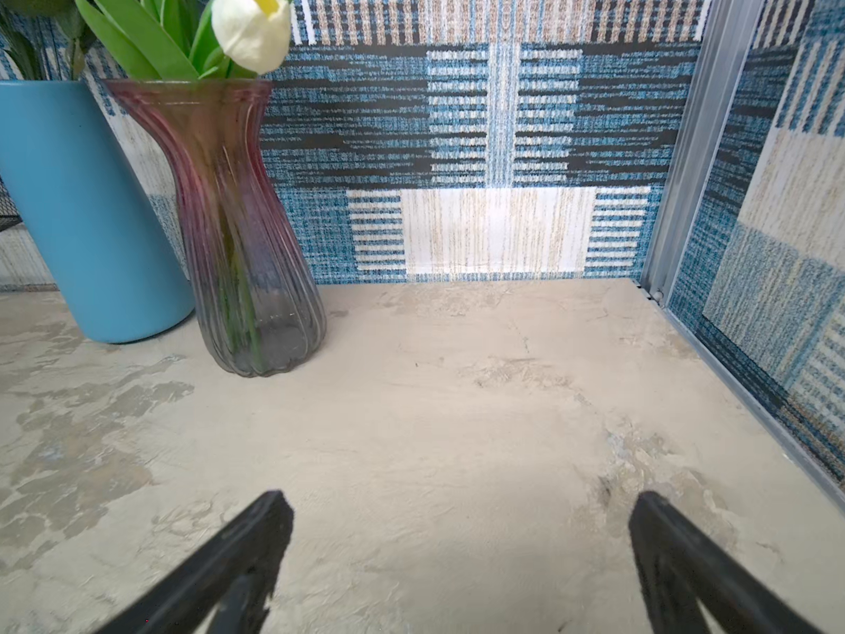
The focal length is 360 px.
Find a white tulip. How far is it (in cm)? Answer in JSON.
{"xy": [250, 22], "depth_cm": 16.0}
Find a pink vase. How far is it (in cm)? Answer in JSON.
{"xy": [260, 313], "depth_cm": 30.4}
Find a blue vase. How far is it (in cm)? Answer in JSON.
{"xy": [81, 201], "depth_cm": 30.2}
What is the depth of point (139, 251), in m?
0.343
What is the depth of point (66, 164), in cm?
29.0
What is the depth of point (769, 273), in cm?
34.6
